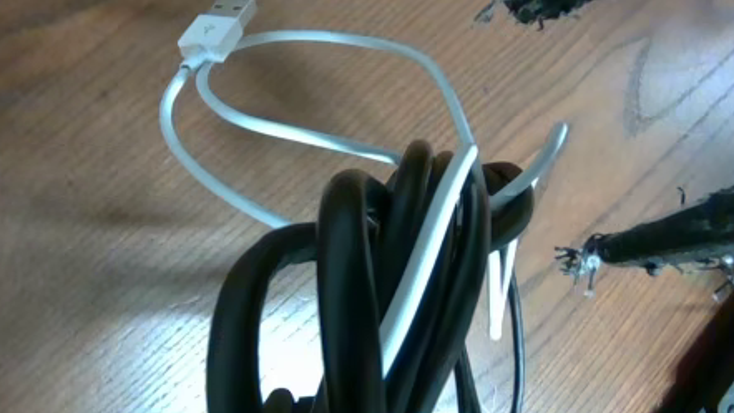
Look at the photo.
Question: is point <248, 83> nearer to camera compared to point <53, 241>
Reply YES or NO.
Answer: NO.

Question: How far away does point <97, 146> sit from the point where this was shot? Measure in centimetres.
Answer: 21.2

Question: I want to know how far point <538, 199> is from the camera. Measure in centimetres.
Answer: 31.6

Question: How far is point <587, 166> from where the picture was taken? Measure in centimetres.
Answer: 33.2

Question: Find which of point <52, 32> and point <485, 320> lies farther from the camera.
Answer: point <485, 320>

